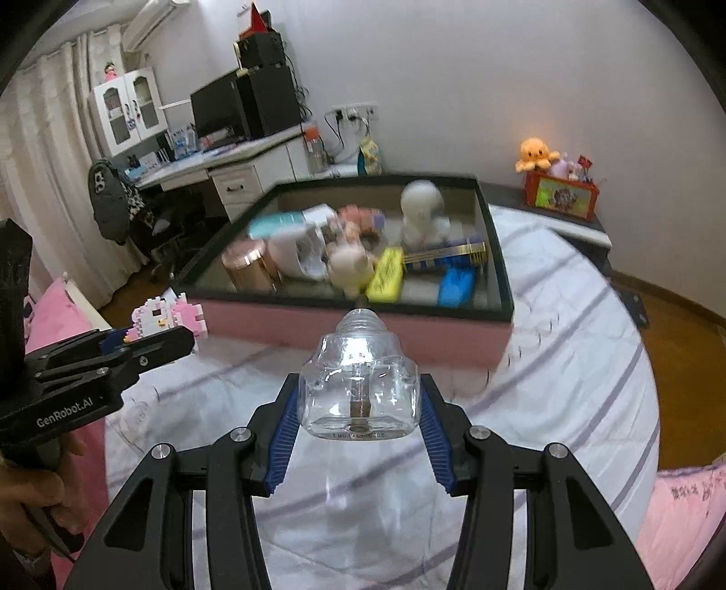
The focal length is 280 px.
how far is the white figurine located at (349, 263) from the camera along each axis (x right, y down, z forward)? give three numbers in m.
-0.007, -0.039, 0.229

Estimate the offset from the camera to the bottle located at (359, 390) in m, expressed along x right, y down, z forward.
0.000, 0.030, 0.103

